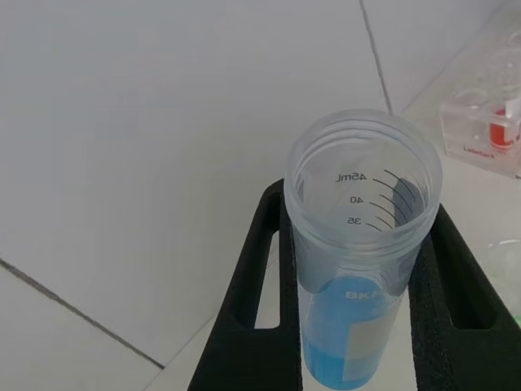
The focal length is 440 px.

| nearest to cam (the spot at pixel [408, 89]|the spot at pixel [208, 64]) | the spot at pixel [208, 64] |
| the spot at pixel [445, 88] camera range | 22.4 inches |
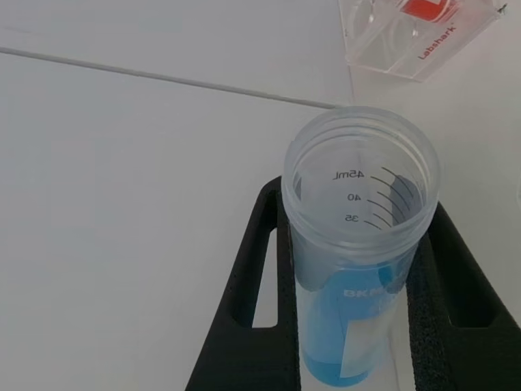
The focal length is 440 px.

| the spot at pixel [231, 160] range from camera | 15.0 inches |
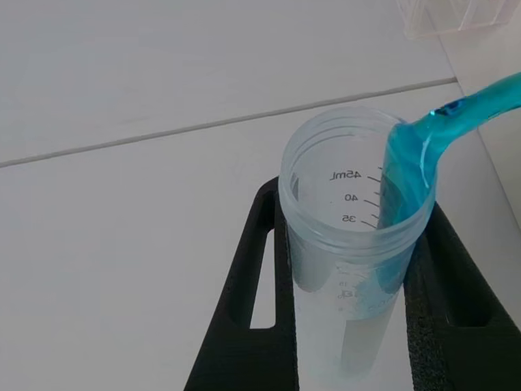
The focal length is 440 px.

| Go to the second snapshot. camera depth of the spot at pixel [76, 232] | 12.7 inches |
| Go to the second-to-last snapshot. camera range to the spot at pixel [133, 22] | 15.5 inches |
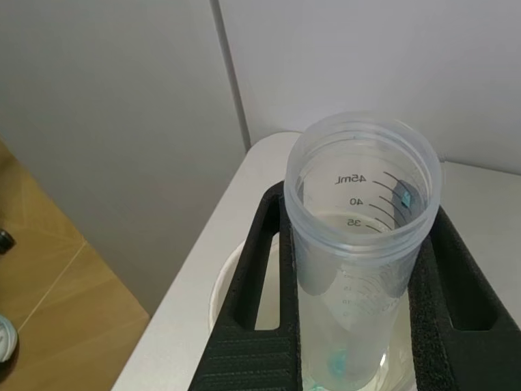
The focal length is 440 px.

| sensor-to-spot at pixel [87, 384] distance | 40.5 inches |
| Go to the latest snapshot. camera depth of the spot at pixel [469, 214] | 11.0 inches |
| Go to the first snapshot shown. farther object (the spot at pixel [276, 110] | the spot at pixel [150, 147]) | the spot at pixel [276, 110] |
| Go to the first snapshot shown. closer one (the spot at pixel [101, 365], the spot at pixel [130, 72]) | the spot at pixel [130, 72] |
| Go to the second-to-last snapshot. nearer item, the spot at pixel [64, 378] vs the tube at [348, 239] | the tube at [348, 239] |
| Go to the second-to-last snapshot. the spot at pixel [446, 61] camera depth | 16.1 inches |
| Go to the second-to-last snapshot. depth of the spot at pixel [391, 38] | 16.7 inches |
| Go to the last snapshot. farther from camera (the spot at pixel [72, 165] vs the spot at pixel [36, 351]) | the spot at pixel [36, 351] |
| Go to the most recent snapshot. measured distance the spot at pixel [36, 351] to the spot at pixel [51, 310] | 4.1 inches |
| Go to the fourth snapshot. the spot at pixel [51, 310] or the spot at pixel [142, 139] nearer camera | the spot at pixel [142, 139] |
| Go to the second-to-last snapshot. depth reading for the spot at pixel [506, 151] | 14.6 inches |
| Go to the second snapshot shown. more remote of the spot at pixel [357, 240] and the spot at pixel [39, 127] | the spot at pixel [39, 127] |
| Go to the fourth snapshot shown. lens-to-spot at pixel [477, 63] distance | 9.5 inches |
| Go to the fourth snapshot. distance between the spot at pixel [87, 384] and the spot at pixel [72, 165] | 25.2 inches |
